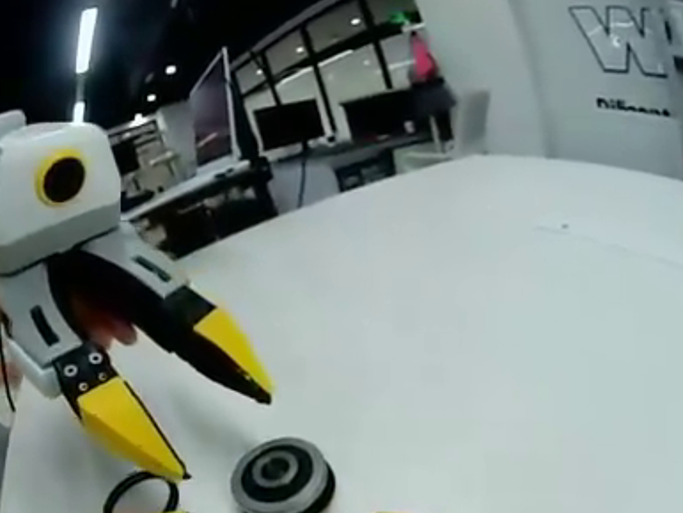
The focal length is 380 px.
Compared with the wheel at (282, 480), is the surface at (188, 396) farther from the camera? yes
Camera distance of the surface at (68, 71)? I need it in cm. about 259.8 cm
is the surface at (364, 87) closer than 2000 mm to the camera no
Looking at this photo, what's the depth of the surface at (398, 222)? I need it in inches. about 20.1 in
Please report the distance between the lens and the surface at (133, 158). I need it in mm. about 2941 mm
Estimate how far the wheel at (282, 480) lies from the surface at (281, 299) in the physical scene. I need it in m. about 0.224 m
